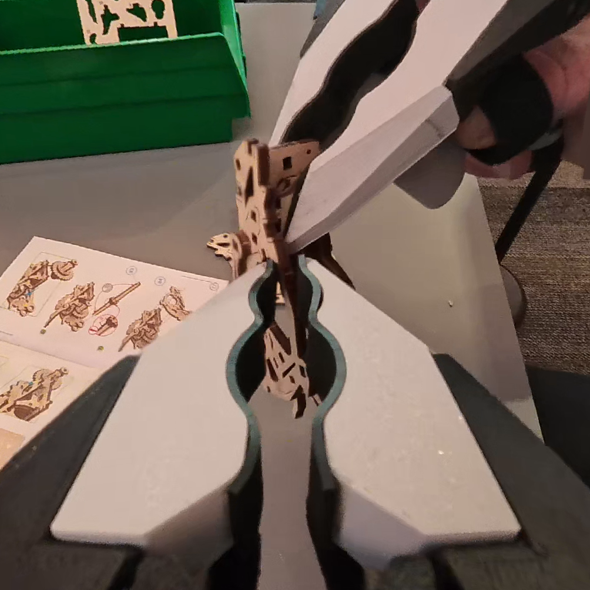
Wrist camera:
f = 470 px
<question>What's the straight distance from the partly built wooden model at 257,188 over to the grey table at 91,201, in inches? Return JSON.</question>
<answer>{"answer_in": 12.0}</answer>
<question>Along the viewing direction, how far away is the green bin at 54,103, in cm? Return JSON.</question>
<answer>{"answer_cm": 37.7}</answer>
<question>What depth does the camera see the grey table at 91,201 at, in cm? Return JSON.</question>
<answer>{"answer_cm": 39.7}</answer>
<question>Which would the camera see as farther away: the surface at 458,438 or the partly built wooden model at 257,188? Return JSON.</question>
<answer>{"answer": "partly built wooden model at 257,188"}</answer>
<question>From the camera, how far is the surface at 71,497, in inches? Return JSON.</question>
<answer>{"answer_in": 2.6}</answer>
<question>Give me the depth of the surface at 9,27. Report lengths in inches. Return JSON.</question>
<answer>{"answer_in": 19.8}</answer>
